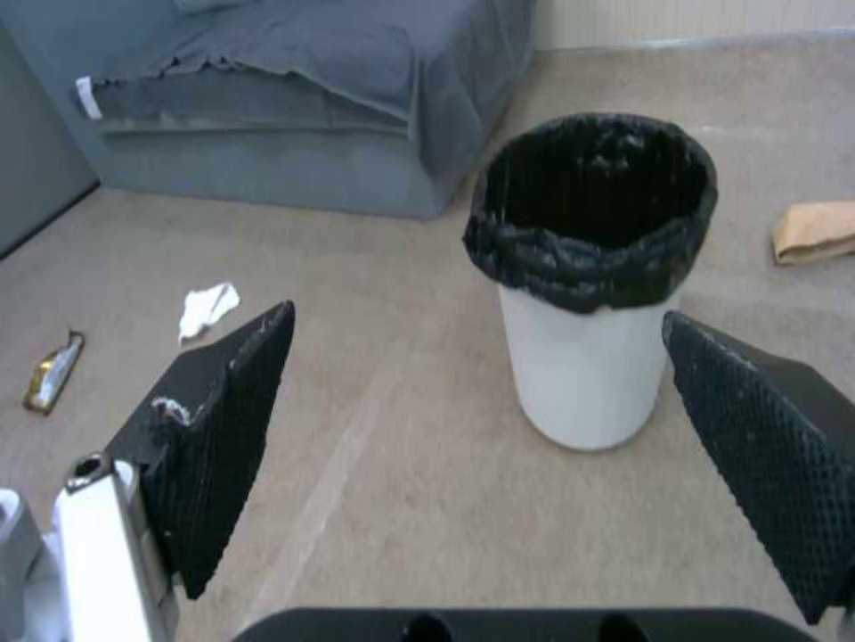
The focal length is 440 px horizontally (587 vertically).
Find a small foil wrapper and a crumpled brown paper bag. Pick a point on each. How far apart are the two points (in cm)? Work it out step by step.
Small foil wrapper: at (52, 373), depth: about 94.4 cm
Crumpled brown paper bag: at (814, 231), depth: about 67.7 cm
Gap in the image plane: about 143.3 cm
Depth gap = 94.4 - 67.7 = 26.7 cm
Straight-line distance = sqrt(gap in the image plane^2 + depth gap^2) = sqrt(143.3^2 + 26.7^2) = 145.8 cm
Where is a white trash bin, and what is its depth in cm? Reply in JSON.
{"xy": [583, 379], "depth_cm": 50.9}
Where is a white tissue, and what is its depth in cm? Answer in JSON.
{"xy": [207, 308], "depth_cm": 97.5}
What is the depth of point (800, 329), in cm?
62.5
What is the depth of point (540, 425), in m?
0.600
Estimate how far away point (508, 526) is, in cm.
55.4
